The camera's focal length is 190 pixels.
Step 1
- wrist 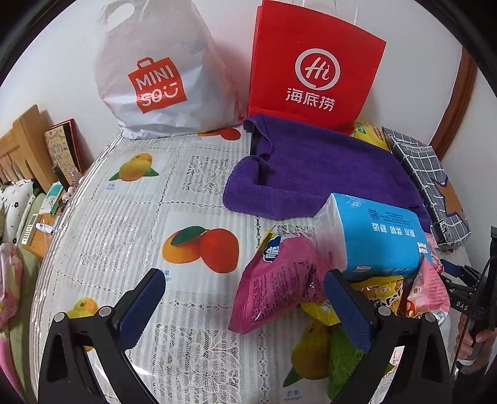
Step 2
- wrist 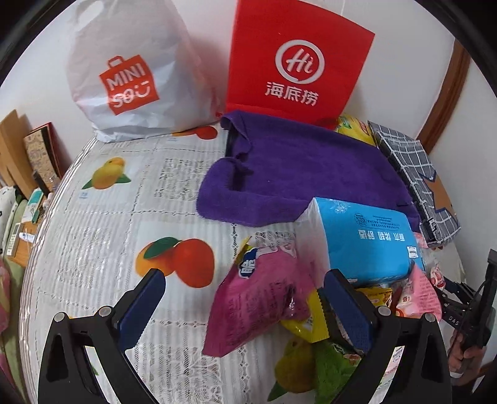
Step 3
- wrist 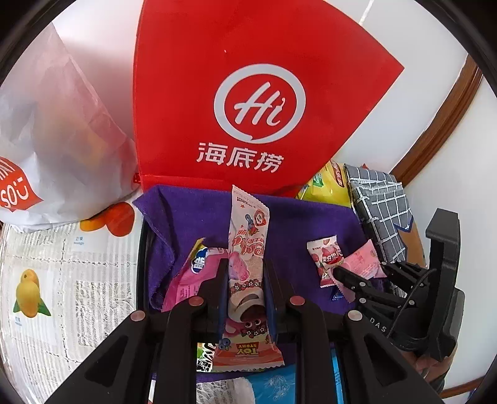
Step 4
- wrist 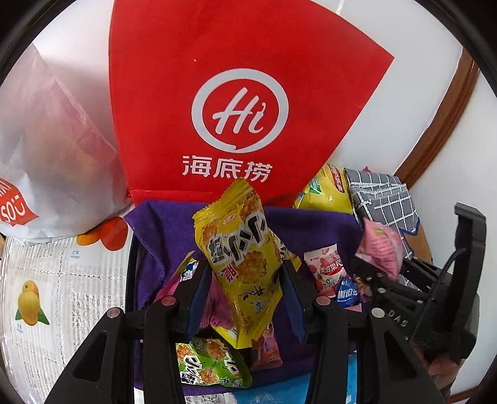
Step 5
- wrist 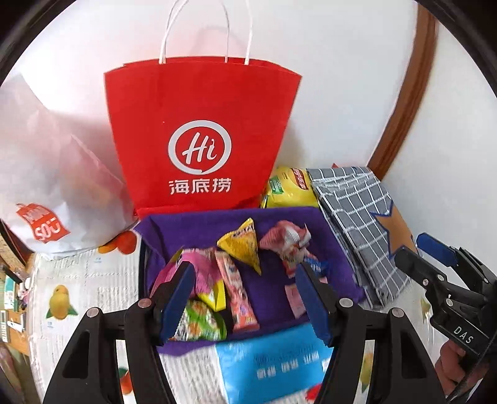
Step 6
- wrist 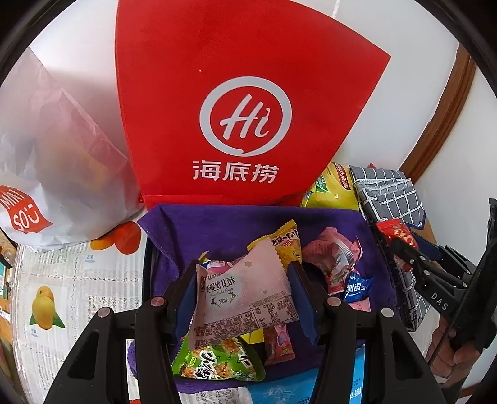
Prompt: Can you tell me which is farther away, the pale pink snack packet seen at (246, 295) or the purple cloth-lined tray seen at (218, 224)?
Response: It's the purple cloth-lined tray.

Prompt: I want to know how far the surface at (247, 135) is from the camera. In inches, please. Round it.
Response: Roughly 7 in.

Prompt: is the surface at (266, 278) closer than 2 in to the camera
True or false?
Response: False.

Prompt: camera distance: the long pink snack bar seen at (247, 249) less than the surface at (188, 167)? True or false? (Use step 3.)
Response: True.

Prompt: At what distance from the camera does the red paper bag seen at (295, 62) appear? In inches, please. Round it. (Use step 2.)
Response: Roughly 9 in.

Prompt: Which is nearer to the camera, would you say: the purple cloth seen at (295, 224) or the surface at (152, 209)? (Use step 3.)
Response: Looks like the surface at (152, 209).

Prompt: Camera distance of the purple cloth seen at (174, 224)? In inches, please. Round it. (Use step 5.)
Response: 12 in, roughly.

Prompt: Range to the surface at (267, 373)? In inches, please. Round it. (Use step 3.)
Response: Close to 5 in.

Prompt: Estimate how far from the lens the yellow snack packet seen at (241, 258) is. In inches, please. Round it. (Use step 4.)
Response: 4 in, roughly.

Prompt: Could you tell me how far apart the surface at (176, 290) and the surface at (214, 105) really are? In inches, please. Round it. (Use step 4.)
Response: They're about 5 in apart.

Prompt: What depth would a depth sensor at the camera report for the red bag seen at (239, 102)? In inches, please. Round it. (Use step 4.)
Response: The depth is 5 in.

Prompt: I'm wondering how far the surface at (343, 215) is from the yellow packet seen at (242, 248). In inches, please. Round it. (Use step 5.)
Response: About 8 in, straight-line.

